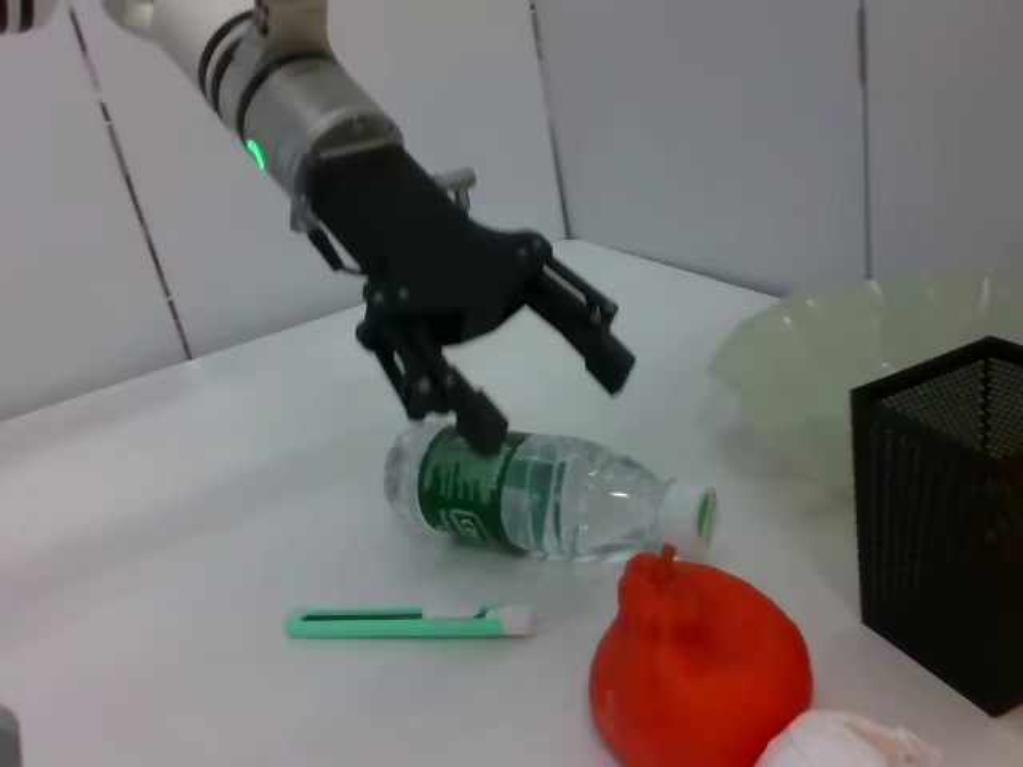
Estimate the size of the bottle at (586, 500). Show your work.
Physical size ~ 17.6 cm
Edge pixels: (385, 480), (715, 514)
Apparent size = sqrt((715 - 385)**2 + (514 - 480)**2) = 332 px
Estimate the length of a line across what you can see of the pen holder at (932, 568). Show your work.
Physical size ~ 12.3 cm
Edge pixels: (937, 358), (937, 675)
Apparent size = 675 - 358 = 317 px
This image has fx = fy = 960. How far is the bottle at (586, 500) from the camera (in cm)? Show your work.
Distance = focal length * physical size / apparent size = 960 * 17.6 / 332 = 50.9 cm
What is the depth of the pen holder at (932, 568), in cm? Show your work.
Distance = focal length * physical size / apparent size = 960 * 12.3 / 317 = 37.2 cm
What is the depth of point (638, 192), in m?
0.898
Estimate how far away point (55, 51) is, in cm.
77.8
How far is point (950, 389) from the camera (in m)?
0.388
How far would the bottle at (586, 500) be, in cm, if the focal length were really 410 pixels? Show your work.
Distance = focal length * physical size / apparent size = 410 * 17.6 / 332 = 21.7 cm
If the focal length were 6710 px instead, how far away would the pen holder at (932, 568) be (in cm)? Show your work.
Distance = focal length * physical size / apparent size = 6710 * 12.3 / 317 = 260.4 cm
